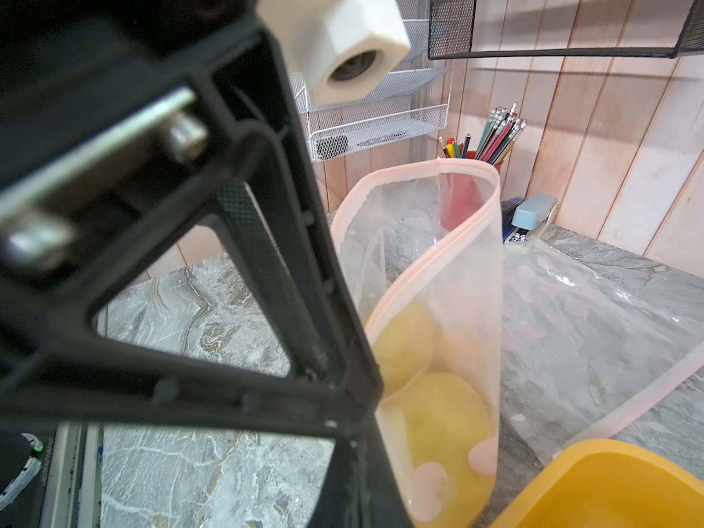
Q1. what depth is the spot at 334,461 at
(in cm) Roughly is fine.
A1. approximately 7 cm

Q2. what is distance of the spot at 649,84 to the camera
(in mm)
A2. approximately 400 mm

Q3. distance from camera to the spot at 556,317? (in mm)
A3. approximately 370 mm

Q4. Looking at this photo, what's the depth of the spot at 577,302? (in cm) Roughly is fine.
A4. approximately 39 cm

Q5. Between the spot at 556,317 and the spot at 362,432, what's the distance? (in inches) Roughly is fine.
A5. approximately 15 in

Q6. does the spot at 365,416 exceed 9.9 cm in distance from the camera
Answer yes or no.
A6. no

